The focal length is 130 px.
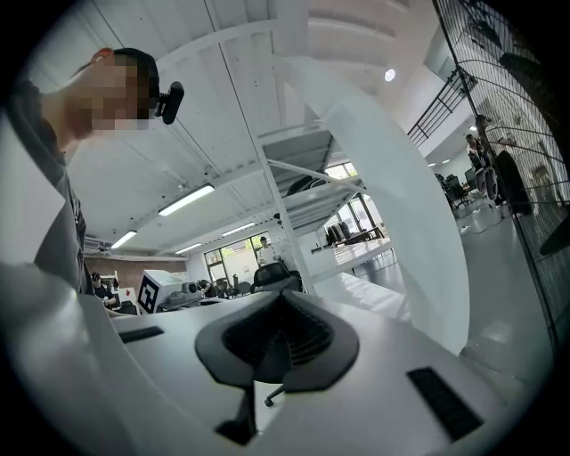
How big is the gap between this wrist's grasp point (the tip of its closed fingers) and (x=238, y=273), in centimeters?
477.7

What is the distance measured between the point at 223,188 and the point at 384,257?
12.849ft

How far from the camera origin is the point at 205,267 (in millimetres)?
4335

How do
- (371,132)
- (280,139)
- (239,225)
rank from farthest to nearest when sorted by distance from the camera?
(239,225) → (280,139) → (371,132)

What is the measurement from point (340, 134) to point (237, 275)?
4712 millimetres

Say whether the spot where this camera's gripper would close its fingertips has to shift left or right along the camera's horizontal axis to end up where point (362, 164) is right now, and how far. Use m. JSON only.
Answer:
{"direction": "right", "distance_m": 0.375}

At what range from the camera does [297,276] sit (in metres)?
1.188

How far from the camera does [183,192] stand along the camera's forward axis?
227.4 cm

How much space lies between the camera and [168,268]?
3.982m

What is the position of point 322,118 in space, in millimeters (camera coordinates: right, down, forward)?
(228, -657, 692)

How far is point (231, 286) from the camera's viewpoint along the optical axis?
4248 mm

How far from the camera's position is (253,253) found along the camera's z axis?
446.4 cm

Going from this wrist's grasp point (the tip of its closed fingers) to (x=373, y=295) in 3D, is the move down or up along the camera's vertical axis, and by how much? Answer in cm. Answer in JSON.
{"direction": "down", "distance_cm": 49.5}

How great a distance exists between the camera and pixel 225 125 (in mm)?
1431

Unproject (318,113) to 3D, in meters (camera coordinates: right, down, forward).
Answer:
(0.207, -0.712, 0.704)

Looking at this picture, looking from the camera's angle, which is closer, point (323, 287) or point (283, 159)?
point (283, 159)

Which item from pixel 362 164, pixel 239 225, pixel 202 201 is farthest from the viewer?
pixel 239 225

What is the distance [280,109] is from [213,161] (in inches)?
51.57

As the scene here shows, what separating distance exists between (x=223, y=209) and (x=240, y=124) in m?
2.481

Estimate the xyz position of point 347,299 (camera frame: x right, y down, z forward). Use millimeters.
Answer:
(519, 628, 992)

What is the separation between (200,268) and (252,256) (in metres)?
2.044

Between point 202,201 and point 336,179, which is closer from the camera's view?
point 336,179

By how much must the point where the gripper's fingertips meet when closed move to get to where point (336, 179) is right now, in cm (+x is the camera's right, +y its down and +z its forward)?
(27.6, -29.8, 57.2)

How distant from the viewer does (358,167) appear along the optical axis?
23.67 inches

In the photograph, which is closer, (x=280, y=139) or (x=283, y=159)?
(x=280, y=139)

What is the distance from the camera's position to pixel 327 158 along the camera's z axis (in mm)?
1151

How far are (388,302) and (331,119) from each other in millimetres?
1185
